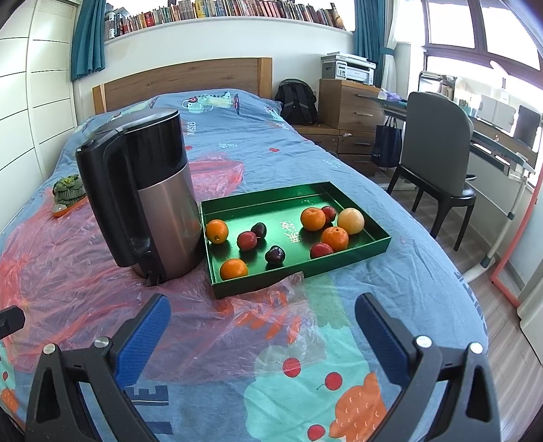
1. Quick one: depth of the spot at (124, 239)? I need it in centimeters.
about 19.2 cm
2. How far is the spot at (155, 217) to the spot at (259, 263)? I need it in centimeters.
about 16.5 cm
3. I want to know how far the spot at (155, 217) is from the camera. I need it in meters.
about 0.251 m
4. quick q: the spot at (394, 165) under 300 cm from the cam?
yes
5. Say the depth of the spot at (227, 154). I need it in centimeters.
about 74.9 cm
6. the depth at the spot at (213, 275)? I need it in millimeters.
about 288 mm
